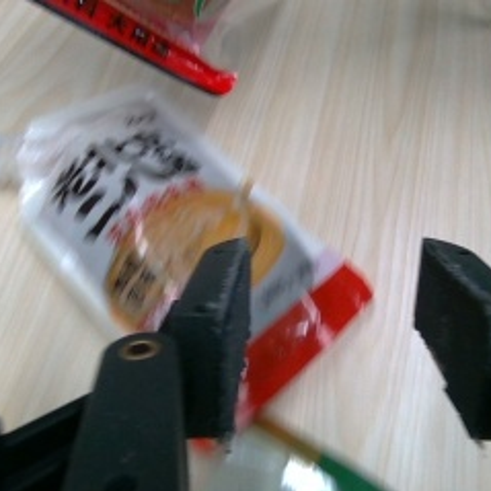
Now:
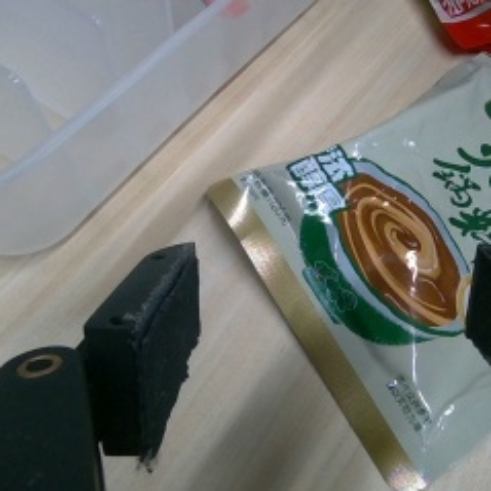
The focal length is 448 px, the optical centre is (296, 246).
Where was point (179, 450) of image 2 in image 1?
out of view
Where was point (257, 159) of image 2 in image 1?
out of view
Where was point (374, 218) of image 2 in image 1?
out of view
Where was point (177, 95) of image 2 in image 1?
out of view
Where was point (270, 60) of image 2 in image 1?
out of view
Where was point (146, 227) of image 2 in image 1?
out of view
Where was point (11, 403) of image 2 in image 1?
on the gripper
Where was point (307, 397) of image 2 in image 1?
out of view
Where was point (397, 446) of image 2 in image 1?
out of view
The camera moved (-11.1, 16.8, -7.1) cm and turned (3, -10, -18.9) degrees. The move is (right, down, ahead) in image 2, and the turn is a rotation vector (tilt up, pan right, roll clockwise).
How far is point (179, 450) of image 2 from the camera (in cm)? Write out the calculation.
Same point in image 1: out of view, so can't triangulate
Estimated depth ≈ 13.3 cm
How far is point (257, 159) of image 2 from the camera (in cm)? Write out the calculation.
Same point in image 1: out of view, so can't triangulate
Estimated depth ≈ 18.6 cm
